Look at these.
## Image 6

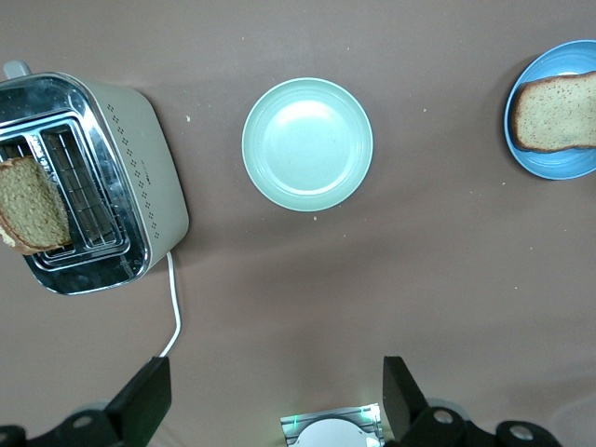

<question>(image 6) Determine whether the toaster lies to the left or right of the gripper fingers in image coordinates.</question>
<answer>left</answer>
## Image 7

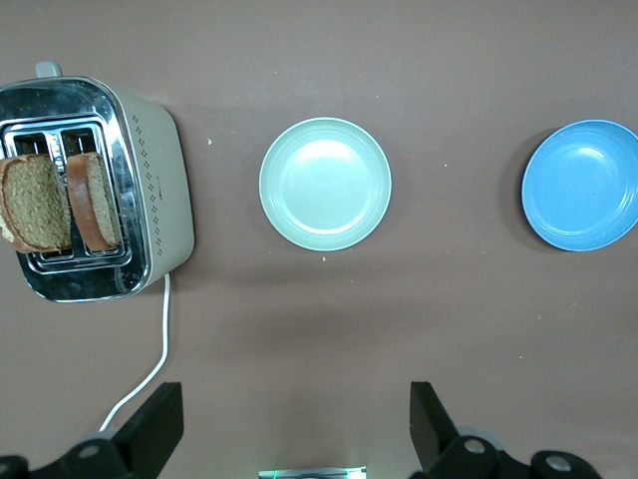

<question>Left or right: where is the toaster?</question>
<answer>left</answer>
